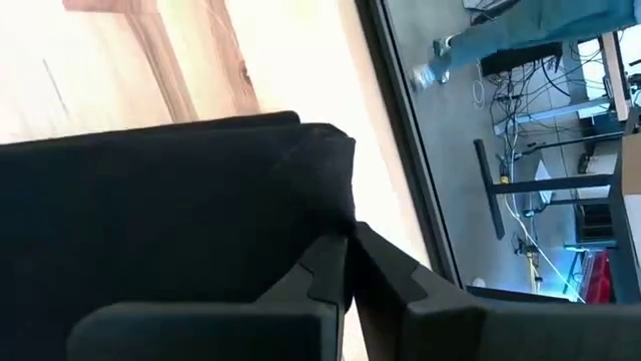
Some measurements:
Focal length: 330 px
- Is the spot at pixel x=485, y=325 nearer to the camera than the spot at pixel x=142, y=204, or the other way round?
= spot at pixel x=485, y=325
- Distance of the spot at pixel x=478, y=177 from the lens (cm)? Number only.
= 210.5
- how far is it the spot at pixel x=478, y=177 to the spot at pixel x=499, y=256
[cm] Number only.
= 54.6
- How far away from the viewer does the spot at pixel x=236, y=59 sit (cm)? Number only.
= 20.7
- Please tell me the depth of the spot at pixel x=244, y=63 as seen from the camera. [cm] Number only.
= 21.1
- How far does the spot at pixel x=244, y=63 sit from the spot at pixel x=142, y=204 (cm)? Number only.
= 12.2
